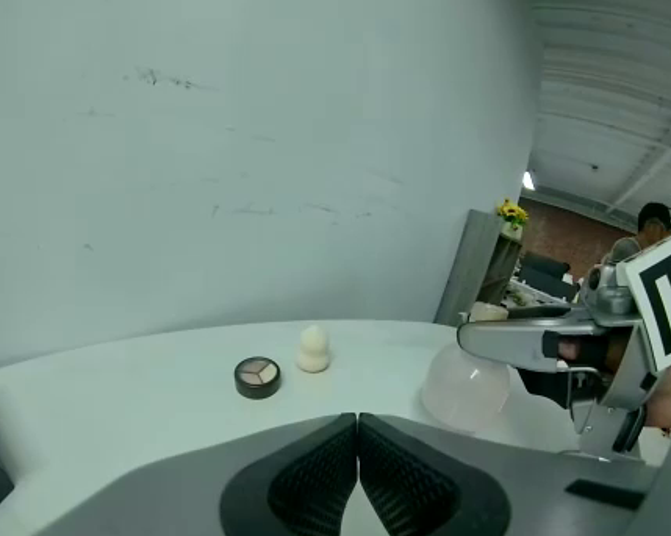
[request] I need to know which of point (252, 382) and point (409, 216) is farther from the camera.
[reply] Point (409, 216)
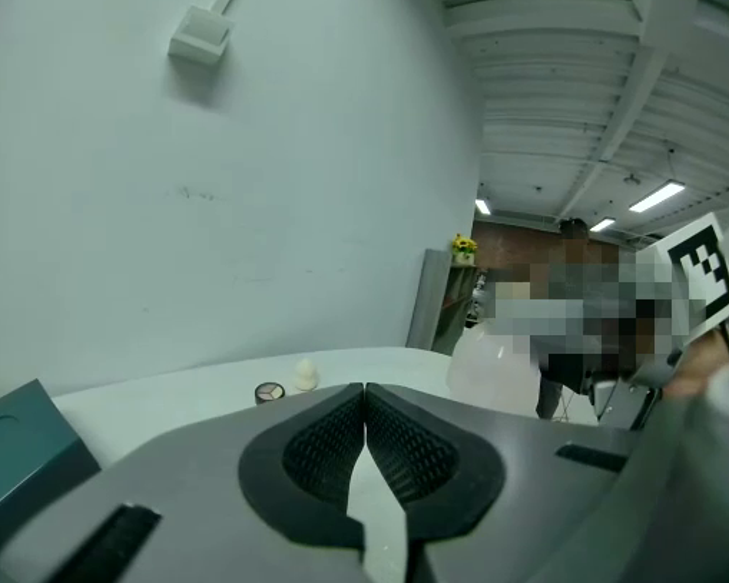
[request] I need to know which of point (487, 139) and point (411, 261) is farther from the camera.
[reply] Point (487, 139)
